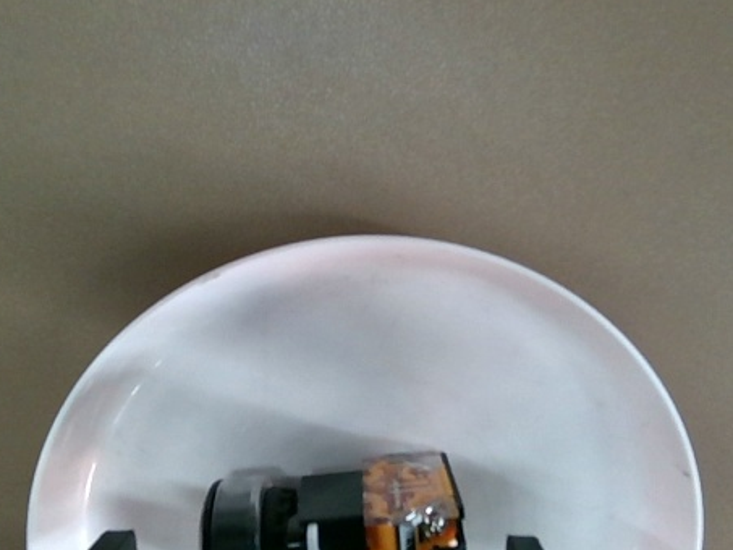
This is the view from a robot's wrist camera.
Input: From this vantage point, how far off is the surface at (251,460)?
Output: 6.9 inches
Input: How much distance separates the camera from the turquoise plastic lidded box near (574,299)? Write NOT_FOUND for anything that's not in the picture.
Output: NOT_FOUND
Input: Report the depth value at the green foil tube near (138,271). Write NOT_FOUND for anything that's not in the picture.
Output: NOT_FOUND
